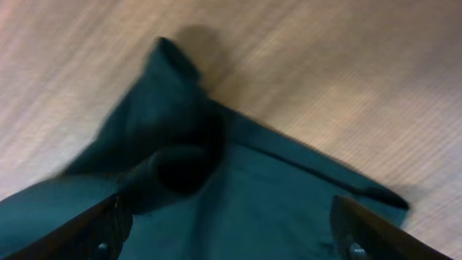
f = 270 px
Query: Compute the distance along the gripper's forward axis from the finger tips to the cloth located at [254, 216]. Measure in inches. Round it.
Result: Approximately 3in.
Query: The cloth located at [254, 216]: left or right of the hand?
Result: The cloth located at [254, 216]? right.
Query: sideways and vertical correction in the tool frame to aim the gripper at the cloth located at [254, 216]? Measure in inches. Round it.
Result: You'd move 1in to the right and 3in down.
